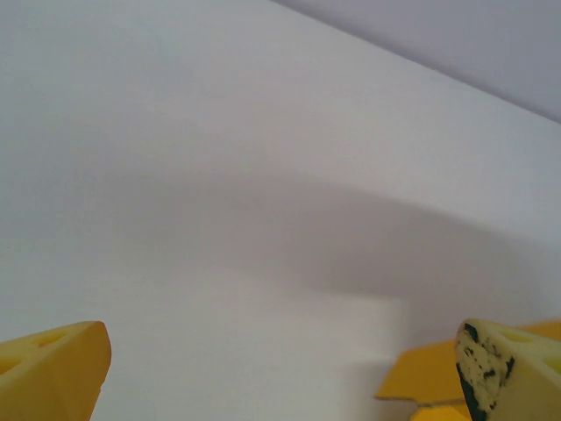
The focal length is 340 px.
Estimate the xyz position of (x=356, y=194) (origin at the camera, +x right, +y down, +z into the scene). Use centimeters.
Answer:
(7.5, -1.5, 32.8)

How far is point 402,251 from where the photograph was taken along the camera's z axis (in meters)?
0.322

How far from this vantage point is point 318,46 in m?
0.396

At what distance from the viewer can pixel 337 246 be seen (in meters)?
0.297

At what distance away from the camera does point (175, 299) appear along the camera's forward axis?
23.3 cm

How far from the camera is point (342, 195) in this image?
1.056 feet

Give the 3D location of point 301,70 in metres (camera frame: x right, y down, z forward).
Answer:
(0.026, -0.151, 0.370)

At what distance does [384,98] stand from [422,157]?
0.083 m

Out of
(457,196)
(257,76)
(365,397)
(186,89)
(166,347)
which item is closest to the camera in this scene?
(166,347)

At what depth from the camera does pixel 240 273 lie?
25.6 cm

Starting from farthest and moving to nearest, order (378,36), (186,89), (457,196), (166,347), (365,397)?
(378,36), (457,196), (186,89), (365,397), (166,347)

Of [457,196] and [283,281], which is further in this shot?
[457,196]

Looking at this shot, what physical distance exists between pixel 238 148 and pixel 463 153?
0.941 feet

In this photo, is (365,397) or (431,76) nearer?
(365,397)

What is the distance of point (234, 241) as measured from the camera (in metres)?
0.264

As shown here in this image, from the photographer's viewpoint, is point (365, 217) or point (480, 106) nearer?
point (365, 217)

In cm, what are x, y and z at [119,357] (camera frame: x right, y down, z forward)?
(-9.6, 9.0, 20.8)

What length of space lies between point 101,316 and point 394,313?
8.83 inches

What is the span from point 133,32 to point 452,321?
0.391 metres

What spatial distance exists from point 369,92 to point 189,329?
12.57 inches

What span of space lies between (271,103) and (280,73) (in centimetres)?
4.6

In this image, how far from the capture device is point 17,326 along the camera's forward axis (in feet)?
0.641

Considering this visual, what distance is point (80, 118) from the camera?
258 mm
